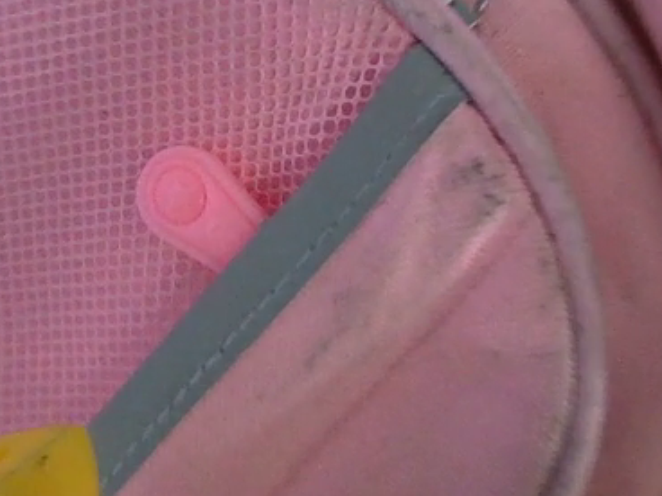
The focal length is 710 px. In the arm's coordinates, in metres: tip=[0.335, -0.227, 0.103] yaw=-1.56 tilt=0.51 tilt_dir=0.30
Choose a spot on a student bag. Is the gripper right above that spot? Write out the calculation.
Student bag: pixel (405, 360)
Where the gripper would land: (401, 405)
Error right in the image ≈ 0.000 m
Error up in the image ≈ 0.006 m
Image right, in the arm's axes = (cos(yaw), sin(yaw)) = (cos(-1.56), sin(-1.56)) = (0.011, -1.000)
Image up, in the arm's axes = (-sin(yaw), cos(yaw)) = (1.000, 0.011)
Move = error right × image right + error up × image up = 0.000 × (0.011, -1.000) + 0.006 × (1.000, 0.011) = (0.006, 0.000) m
New position = tip + move = (0.335, -0.227) + (0.006, 0.000) = (0.341, -0.227) m
Length of the move = √(0.006² + 0.000²) = 0.006 m
Lined up (within 0.02 m)? 0.006 < 0.02, so yes
